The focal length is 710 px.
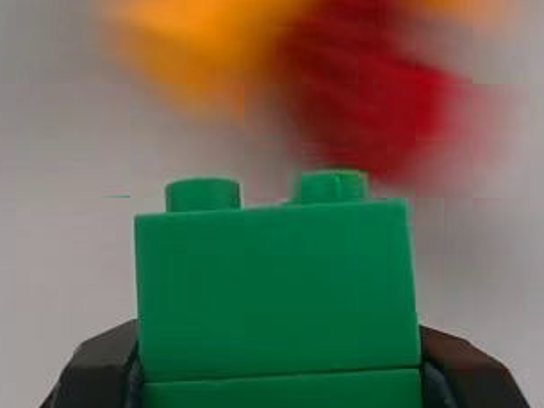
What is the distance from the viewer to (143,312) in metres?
0.08

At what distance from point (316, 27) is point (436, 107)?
1.28 inches

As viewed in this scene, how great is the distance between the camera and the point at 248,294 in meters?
0.08

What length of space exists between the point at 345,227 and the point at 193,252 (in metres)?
0.02

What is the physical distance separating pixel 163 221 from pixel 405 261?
1.09 inches

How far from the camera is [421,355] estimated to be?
80 millimetres

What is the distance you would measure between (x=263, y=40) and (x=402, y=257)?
0.09m

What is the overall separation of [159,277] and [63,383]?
16 mm

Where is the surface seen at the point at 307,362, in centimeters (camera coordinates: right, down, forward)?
(0.4, 1.8, 7.7)

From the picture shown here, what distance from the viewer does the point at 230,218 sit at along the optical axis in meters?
0.08

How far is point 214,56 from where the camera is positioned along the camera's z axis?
155 millimetres

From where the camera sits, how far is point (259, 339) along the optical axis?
7.7 cm

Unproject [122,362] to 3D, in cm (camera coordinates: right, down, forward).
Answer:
(-1.7, 1.8, 7.6)

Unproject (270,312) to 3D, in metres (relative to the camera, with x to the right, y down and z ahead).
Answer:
(0.000, 0.012, 0.078)

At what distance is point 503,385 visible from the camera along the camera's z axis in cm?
7.3

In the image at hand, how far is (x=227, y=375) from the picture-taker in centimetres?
7.6

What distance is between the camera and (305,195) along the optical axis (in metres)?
0.09

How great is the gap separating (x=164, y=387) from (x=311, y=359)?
1.6cm
